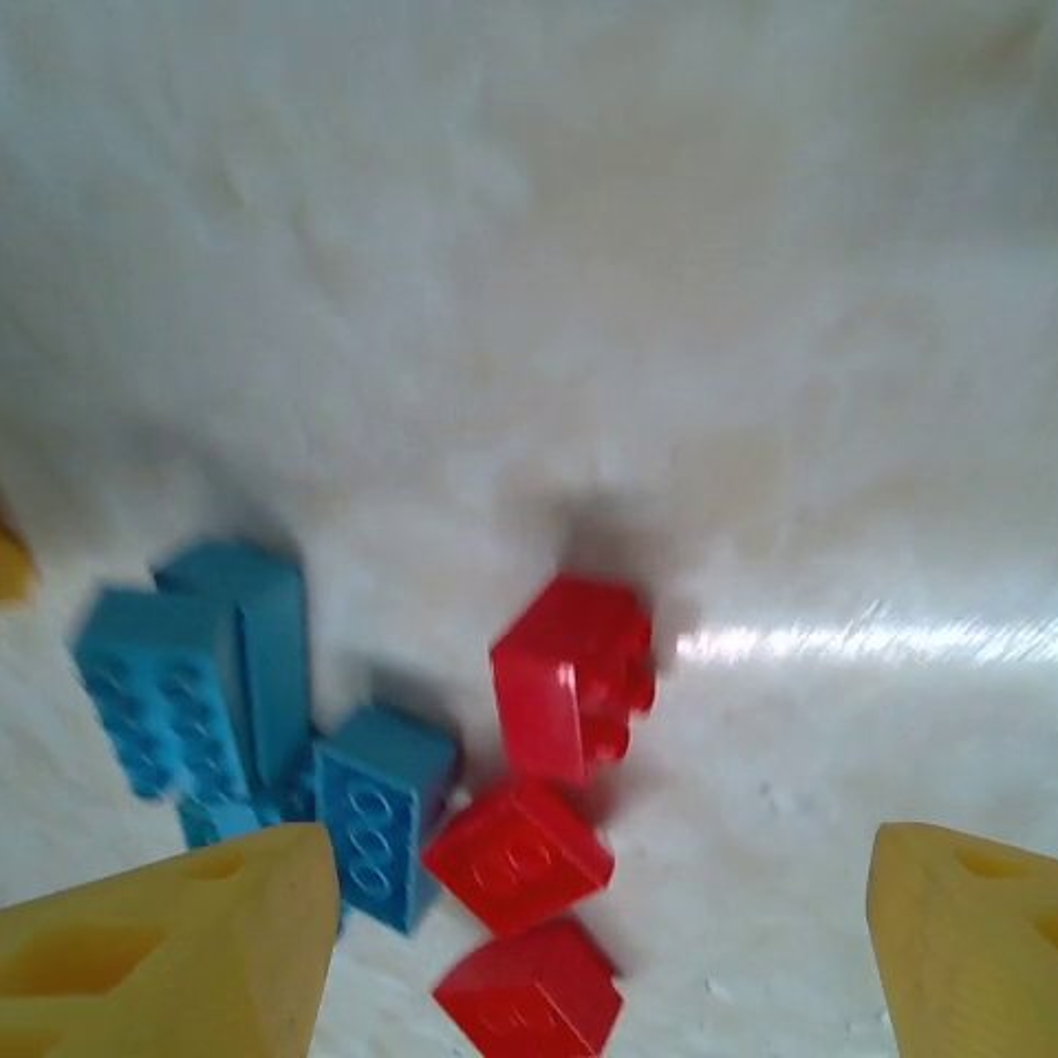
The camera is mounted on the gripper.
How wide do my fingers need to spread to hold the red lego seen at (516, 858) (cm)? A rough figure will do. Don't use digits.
three centimetres
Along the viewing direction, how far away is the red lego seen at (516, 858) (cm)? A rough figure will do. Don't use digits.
twenty-two centimetres
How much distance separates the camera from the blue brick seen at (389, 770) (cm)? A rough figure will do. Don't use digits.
twenty-two centimetres
